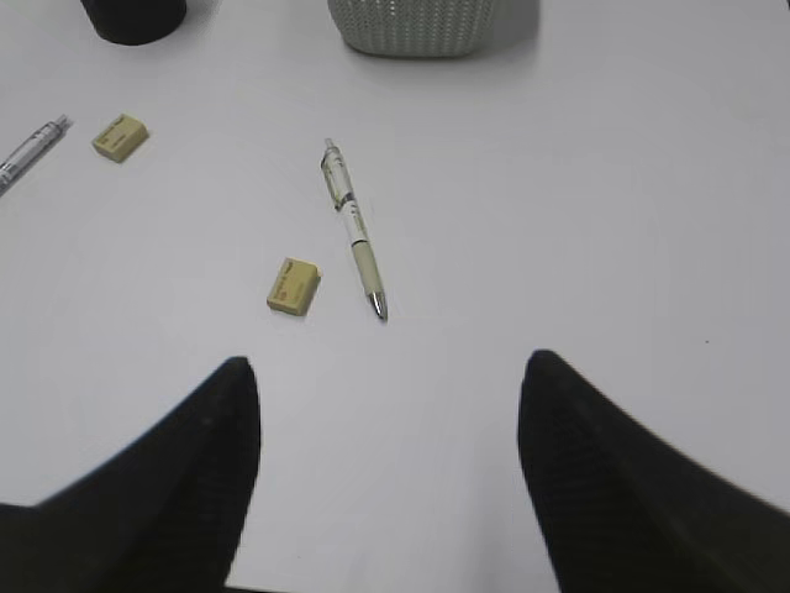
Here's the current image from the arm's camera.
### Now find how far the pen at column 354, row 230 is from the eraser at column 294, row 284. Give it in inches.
Approximately 2.2 in.

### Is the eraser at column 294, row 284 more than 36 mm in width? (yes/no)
No.

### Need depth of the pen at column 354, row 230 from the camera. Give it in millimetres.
Approximately 395 mm.

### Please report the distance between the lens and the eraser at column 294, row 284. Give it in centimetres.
Approximately 37.0 cm.

